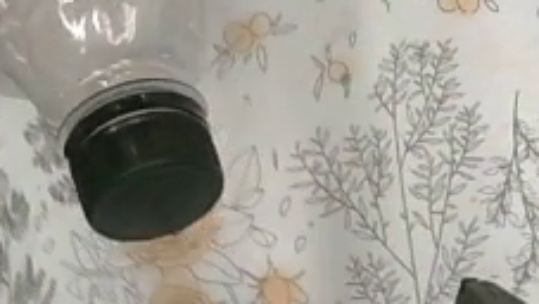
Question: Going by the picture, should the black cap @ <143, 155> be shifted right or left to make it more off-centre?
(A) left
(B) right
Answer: (A)

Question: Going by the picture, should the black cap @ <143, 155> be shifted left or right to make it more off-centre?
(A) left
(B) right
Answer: (A)

